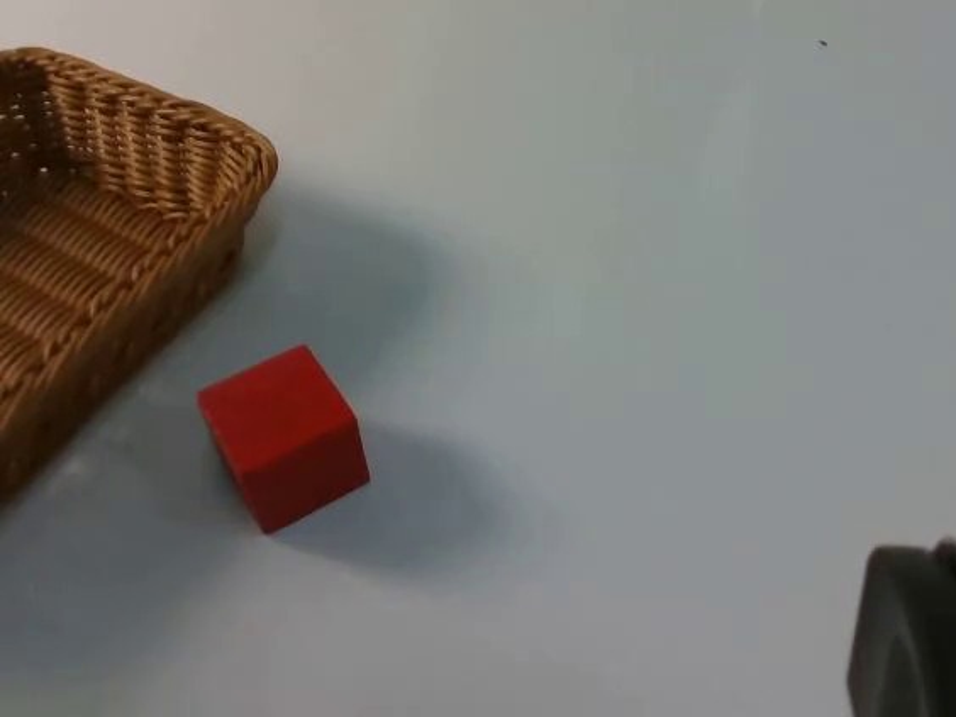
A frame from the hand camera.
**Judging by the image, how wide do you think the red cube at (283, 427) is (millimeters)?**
51

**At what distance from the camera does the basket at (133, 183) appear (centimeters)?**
56.8

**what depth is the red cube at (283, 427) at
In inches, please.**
16.3

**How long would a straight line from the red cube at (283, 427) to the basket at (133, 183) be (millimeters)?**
229

